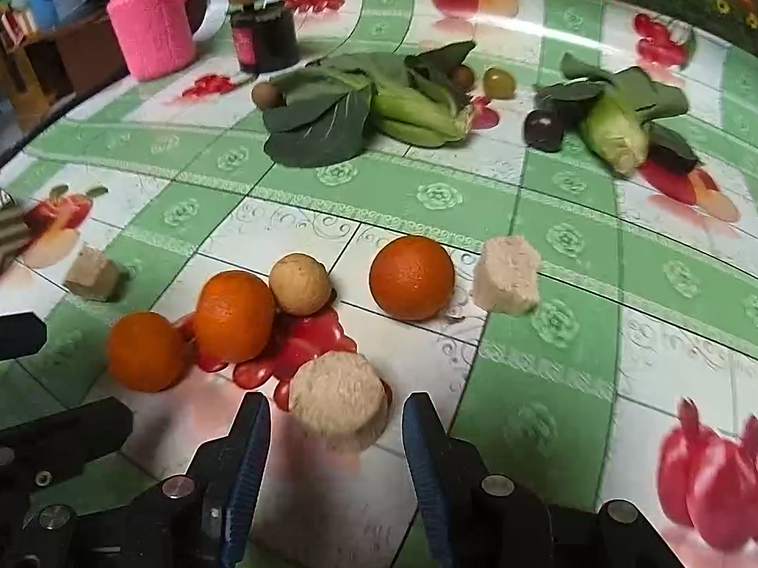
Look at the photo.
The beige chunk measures 2.9 cm across.
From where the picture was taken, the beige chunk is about 12.4 cm away.
